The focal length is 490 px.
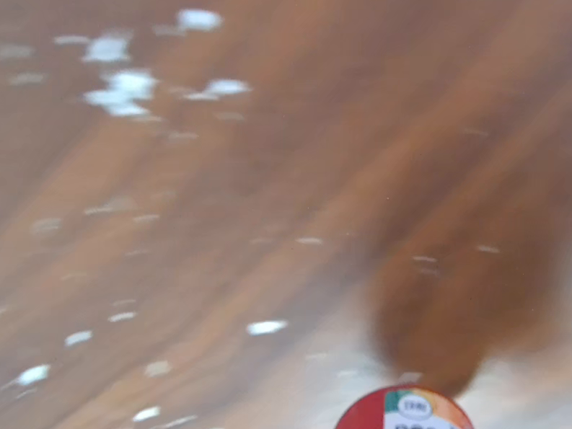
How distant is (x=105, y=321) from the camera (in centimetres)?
15.5

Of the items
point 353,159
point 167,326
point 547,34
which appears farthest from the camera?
point 167,326

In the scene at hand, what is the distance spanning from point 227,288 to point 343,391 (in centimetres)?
4.2

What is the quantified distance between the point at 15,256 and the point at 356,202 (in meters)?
0.104

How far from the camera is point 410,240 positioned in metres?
0.118

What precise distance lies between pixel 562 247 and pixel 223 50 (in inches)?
3.65

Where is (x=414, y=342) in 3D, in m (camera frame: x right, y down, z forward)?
(0.035, 0.032, 0.123)

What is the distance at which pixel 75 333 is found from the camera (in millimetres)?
160

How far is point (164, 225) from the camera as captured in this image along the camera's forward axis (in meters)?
0.141

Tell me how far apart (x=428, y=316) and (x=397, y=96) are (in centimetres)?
5.2

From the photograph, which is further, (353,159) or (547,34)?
(353,159)

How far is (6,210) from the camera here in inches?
6.21

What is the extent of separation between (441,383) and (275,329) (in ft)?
0.155

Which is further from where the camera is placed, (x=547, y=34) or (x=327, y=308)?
(x=327, y=308)

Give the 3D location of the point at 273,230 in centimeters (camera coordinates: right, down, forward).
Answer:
(-0.2, 0.4, 13.0)

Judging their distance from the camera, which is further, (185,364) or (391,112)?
(185,364)

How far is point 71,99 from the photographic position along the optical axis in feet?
0.465

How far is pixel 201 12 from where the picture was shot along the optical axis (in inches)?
4.90

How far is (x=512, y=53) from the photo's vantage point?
101 mm

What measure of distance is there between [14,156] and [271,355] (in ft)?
0.288

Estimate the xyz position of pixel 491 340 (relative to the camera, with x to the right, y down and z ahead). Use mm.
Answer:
(53, 30, 115)

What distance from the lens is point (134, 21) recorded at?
0.429ft

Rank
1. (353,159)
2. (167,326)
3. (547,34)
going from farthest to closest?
(167,326), (353,159), (547,34)
